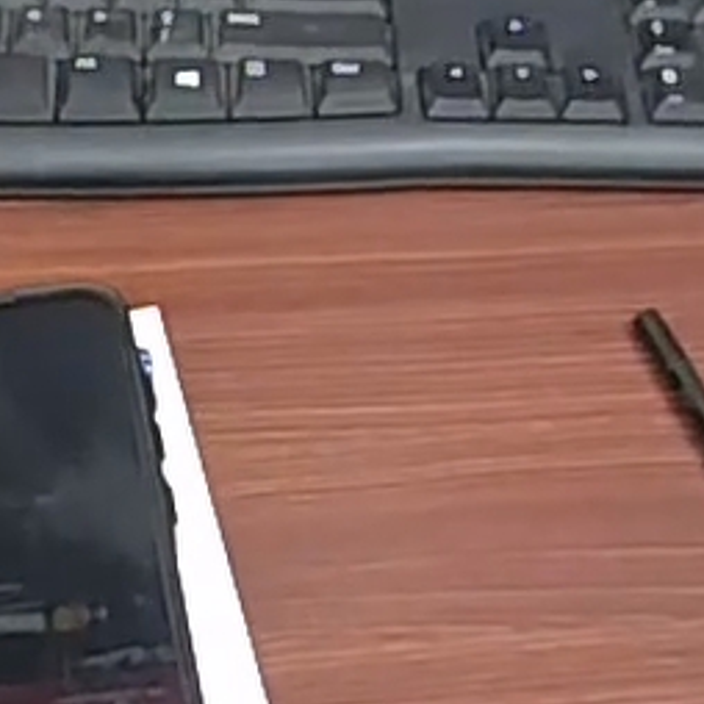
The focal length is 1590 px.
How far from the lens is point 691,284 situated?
1.419 ft

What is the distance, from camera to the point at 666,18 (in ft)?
1.535

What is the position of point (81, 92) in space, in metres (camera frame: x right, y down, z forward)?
(-0.074, -0.071, 0.430)

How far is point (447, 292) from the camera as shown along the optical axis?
0.424 meters

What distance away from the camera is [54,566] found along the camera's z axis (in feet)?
1.158

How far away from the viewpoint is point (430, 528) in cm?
38.6

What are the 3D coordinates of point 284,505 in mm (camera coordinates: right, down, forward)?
(-16, 37, 383)

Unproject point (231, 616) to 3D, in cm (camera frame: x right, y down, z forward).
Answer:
(-2.7, 6.0, 36.4)

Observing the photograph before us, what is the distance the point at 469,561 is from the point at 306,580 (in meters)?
0.040

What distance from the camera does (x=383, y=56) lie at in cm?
44.8

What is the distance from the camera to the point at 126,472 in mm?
368

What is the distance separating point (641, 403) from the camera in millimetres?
411

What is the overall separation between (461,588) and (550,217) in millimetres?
115

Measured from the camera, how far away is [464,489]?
1.290 feet

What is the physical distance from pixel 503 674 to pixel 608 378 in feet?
0.287
